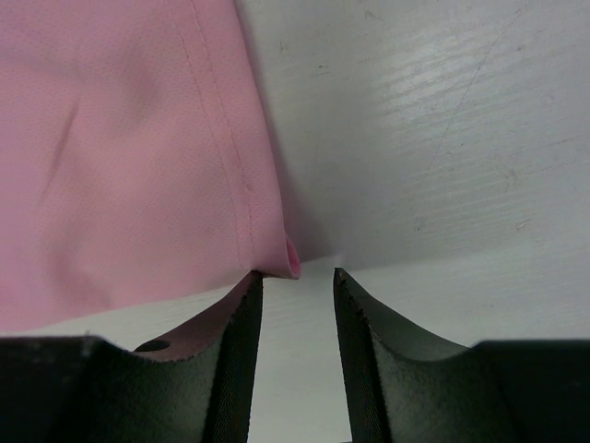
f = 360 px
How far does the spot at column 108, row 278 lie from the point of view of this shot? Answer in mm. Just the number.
161
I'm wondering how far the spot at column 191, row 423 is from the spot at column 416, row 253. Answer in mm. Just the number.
109
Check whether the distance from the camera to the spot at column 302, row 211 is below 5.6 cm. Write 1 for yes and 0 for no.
0
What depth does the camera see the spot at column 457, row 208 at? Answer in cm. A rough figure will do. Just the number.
13
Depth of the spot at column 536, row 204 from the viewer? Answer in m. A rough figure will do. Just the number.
0.13
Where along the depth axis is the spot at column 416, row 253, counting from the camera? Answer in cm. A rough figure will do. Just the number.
15
